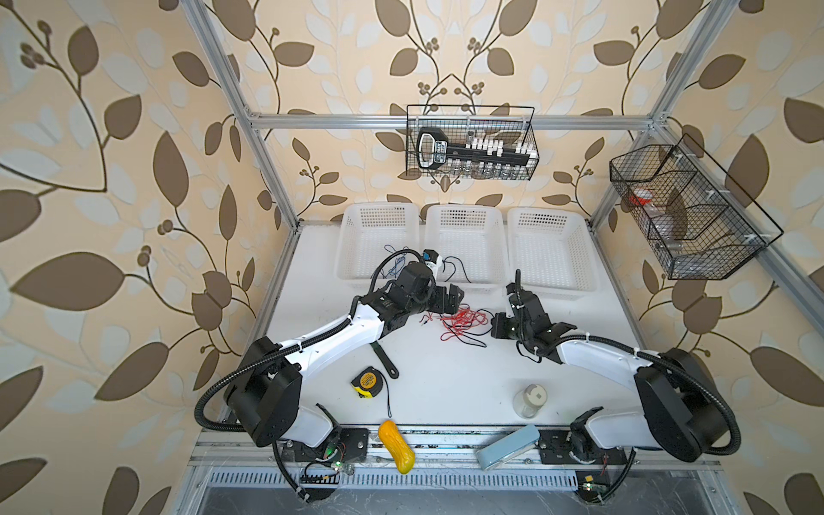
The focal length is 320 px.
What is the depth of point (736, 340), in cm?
70.0
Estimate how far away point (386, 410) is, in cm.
81.0
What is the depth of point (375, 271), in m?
0.76
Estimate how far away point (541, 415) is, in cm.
80.3
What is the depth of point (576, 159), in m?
1.04
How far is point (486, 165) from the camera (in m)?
0.89
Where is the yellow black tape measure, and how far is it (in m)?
(370, 382), 0.819 m
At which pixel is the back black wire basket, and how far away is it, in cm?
(443, 140), 83.2 cm
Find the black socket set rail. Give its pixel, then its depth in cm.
(434, 149), 85.4 cm
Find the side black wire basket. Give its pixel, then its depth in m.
(701, 225), 0.736 m
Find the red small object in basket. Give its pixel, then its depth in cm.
(643, 201), 82.7 cm
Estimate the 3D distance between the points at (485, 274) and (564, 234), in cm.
33.9
